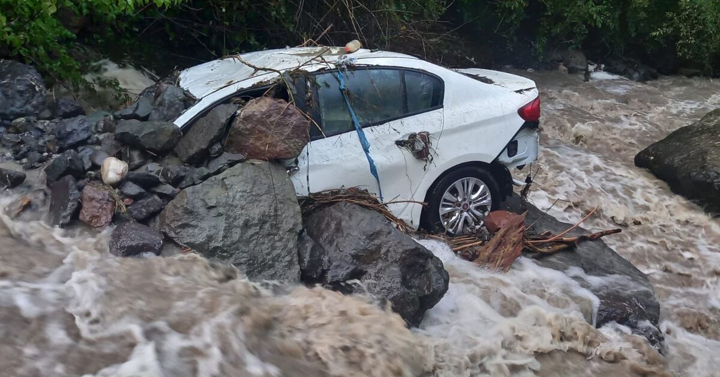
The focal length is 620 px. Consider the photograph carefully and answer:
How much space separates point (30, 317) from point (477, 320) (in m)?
2.96

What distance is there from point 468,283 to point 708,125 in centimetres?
560

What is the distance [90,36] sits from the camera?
720 centimetres

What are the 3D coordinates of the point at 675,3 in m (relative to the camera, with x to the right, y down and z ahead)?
(6.91, -4.03, 13.52)

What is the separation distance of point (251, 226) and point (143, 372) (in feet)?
5.00

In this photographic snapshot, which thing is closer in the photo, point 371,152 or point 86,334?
point 86,334

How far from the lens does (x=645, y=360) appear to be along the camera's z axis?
4602 mm

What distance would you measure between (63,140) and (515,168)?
17.1ft

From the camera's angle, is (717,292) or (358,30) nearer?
(717,292)

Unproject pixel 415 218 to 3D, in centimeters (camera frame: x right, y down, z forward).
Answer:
(49, 27, 541)

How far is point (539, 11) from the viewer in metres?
13.0

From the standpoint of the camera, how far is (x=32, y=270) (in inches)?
147

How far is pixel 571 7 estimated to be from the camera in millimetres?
12422

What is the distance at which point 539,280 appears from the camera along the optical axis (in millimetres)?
5309

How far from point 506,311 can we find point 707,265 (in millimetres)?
2997

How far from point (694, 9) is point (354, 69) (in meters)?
11.3

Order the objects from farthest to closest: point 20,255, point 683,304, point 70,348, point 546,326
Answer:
point 683,304 > point 546,326 > point 20,255 > point 70,348

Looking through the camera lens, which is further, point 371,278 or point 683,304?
point 683,304

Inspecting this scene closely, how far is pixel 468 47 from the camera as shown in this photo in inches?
490

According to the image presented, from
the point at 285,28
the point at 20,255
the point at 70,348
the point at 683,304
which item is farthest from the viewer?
the point at 285,28

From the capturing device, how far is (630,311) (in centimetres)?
504

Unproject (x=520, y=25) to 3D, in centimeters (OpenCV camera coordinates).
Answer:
(343, -348, 1320)

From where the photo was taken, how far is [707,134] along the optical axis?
8414 mm
